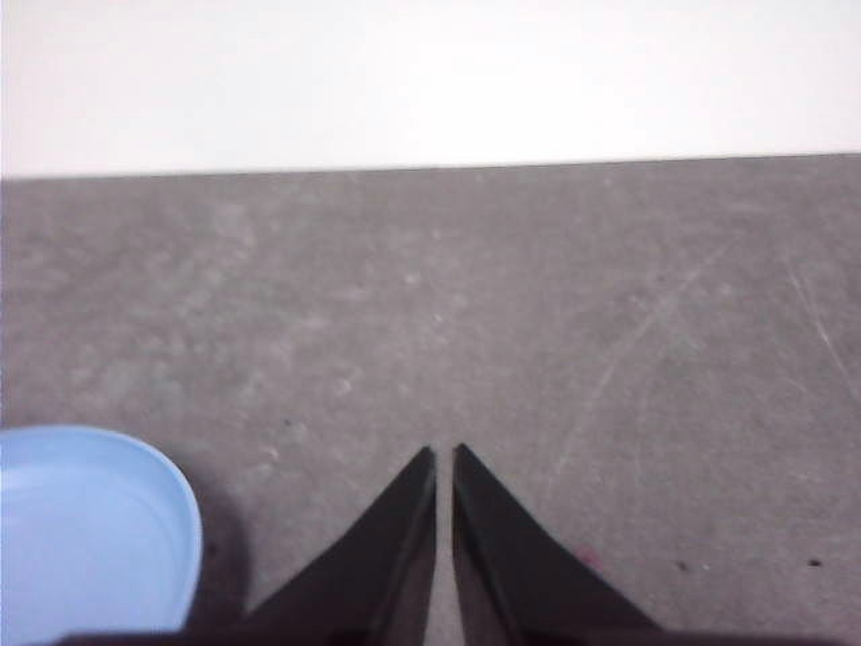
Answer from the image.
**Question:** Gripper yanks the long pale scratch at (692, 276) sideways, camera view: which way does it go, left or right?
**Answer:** left

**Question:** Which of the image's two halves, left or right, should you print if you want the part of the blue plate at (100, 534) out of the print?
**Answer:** right

